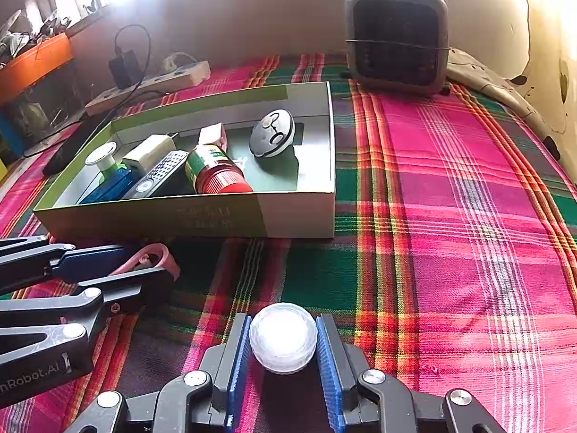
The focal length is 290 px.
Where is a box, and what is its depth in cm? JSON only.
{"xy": [291, 202], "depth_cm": 14.3}
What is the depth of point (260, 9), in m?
0.372
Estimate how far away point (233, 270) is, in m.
0.157
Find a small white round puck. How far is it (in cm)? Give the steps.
Pixel: (283, 332)
Edges: (283, 302), (283, 374)
Size in the image = 374 - 302 = 72 px
Physical size ~ 2.9 cm
Distance = focal length * physical size / size in the image = 290 * 2.9 / 72 = 11.7 cm
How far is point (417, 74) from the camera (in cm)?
25.1
